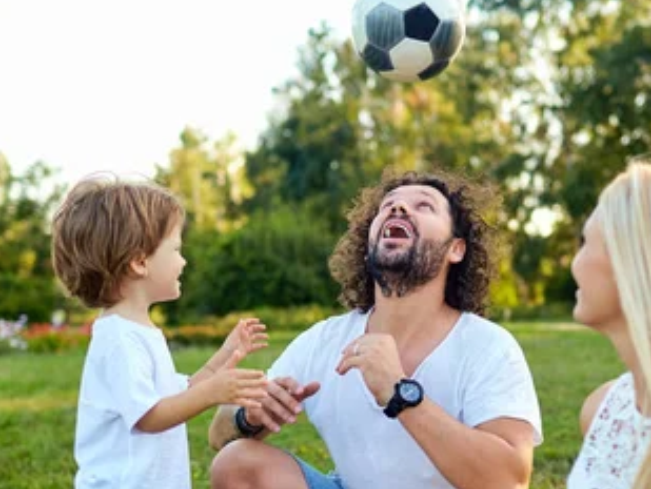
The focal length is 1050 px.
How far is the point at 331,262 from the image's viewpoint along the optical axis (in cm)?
352

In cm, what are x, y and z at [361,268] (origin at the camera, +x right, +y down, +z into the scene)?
(11, 8, 335)

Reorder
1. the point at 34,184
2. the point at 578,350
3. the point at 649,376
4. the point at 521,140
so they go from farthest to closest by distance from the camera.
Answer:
1. the point at 34,184
2. the point at 521,140
3. the point at 578,350
4. the point at 649,376

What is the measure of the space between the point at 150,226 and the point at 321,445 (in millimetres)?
4269

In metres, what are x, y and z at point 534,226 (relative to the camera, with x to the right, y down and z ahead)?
(6.19, -0.55, 31.02)

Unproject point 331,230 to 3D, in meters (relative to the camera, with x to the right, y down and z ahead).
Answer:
(0.18, -0.36, 28.32)

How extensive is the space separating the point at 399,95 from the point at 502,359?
109 feet

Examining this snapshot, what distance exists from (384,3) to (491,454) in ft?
10.3

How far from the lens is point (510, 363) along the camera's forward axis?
2706mm

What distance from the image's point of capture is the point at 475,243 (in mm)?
3258

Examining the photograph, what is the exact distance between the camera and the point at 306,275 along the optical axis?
74.0 ft

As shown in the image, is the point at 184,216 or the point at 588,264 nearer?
the point at 588,264

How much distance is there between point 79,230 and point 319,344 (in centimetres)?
80

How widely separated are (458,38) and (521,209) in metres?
26.5

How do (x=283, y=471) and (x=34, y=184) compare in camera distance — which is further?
(x=34, y=184)

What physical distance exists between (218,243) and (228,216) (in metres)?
23.8

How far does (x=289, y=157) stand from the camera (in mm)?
35244

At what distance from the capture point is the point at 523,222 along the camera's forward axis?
1223 inches

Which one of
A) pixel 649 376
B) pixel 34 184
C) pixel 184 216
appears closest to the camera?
pixel 649 376

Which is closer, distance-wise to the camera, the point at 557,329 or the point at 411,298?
the point at 411,298

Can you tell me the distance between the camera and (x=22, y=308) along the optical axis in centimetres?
2946

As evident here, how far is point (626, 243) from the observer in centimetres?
156

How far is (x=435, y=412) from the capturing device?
2404 millimetres
